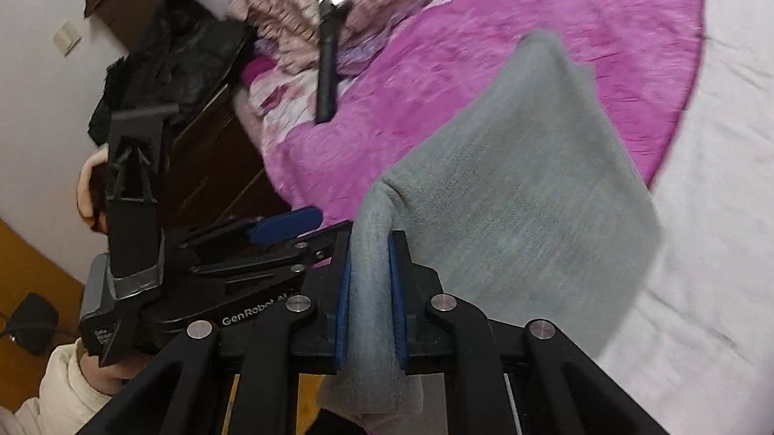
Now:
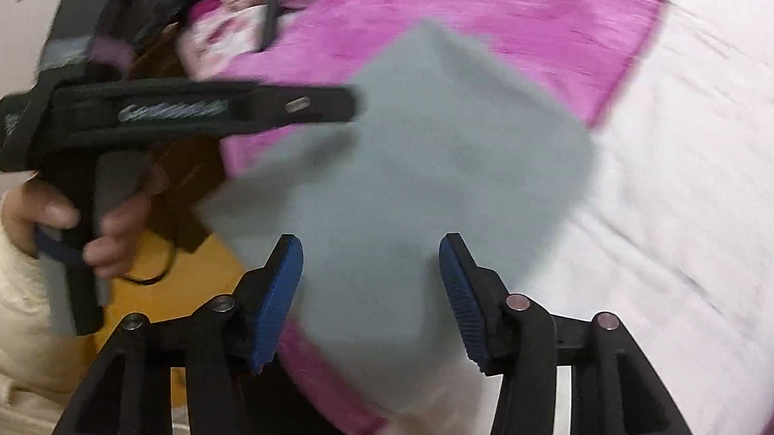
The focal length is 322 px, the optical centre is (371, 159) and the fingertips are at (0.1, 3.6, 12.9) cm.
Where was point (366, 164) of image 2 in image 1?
[437, 236]
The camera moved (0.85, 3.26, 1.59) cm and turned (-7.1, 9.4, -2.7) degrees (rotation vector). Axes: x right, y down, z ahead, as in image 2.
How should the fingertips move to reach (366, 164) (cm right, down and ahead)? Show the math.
Match in image 1: (437, 236)
Lens distortion: too large to triangulate
Depth ≈ 18.1 cm
Right of the camera = (x - centre x) * depth / focal length = (366 - 371) * 18.1 / 322 = -0.3 cm
Down from the camera = (y - centre y) * depth / focal length = (164 - 159) * 18.1 / 322 = 0.3 cm
From the fingertips = (right, down, depth) - fingertips = (-0.3, 0.3, 18.1) - (0.1, 3.6, 12.9) = (-0.4, -3.3, 5.2) cm
If I closed now, would that point be between the fingertips? no
